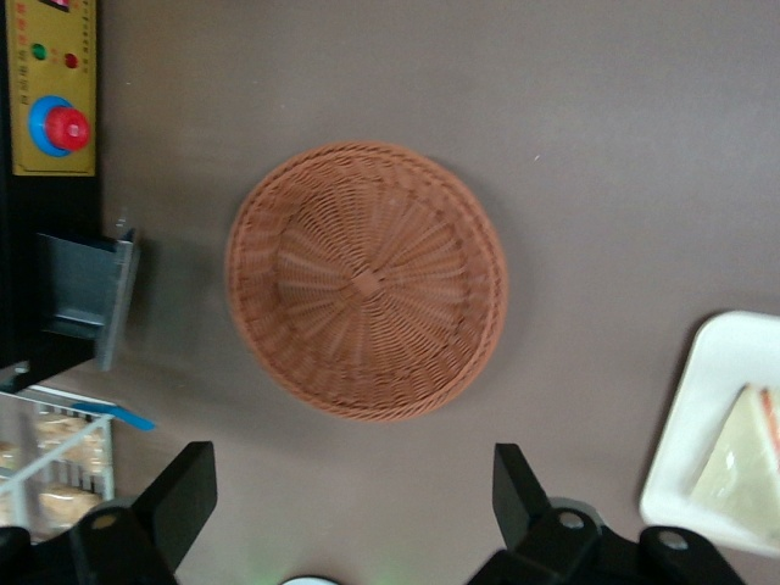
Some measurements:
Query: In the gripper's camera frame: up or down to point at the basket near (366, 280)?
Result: up
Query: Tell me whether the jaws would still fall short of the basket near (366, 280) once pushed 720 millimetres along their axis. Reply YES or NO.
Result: NO
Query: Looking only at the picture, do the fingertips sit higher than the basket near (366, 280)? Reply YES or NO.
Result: NO
